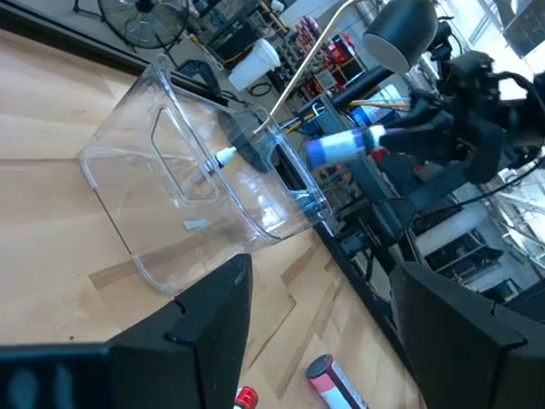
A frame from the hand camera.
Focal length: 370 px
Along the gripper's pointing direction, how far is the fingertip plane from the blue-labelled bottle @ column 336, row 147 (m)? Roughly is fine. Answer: 0.33
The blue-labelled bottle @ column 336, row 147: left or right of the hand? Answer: right
